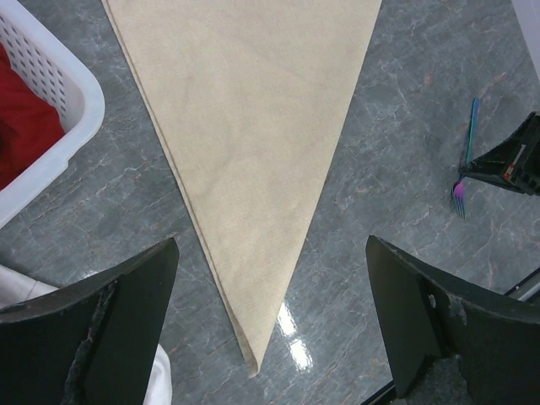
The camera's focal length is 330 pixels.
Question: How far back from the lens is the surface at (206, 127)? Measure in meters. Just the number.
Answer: 0.381

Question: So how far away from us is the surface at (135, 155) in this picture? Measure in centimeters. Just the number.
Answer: 35.3

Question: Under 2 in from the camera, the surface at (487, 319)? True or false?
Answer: false

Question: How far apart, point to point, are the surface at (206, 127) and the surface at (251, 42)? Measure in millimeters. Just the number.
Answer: 127

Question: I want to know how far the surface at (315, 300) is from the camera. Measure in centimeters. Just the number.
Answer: 41.3

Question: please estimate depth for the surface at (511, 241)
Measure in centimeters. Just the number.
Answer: 54.7

